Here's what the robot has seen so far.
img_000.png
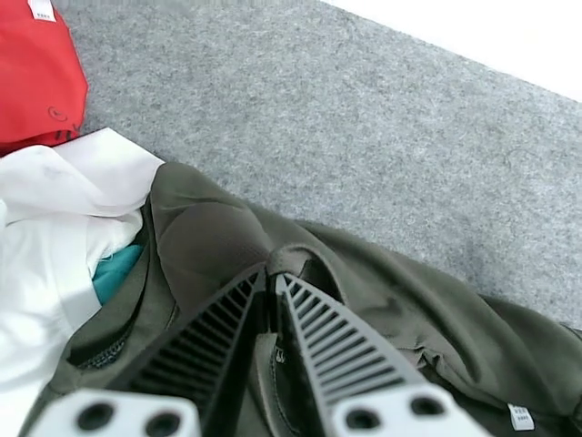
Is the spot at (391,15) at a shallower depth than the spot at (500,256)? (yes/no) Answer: no
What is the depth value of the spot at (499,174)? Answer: about 11.9 inches
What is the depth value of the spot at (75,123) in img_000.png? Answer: about 9.9 inches
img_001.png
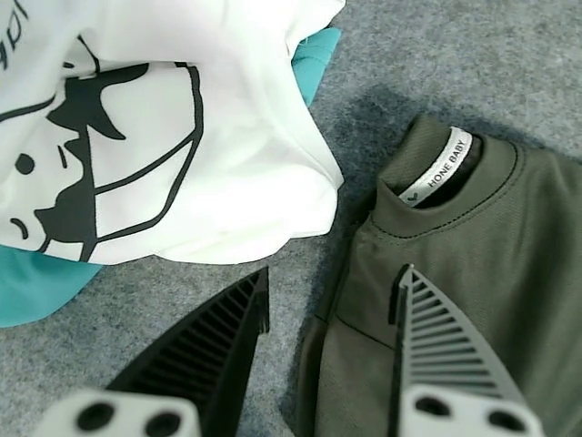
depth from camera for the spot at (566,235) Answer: about 8.0 inches
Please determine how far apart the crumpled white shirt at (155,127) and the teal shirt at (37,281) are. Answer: about 4.1 inches
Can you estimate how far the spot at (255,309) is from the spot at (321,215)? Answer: about 3.0 inches
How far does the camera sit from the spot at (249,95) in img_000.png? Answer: about 11.1 inches
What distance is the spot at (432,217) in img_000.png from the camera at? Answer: about 11.0 inches
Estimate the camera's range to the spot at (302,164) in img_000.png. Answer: about 10.6 inches
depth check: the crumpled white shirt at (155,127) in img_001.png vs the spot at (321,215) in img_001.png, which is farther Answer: the spot at (321,215) in img_001.png
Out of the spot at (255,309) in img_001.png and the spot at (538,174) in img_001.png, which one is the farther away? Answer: the spot at (538,174) in img_001.png
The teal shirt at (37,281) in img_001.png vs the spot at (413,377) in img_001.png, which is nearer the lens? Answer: the spot at (413,377) in img_001.png
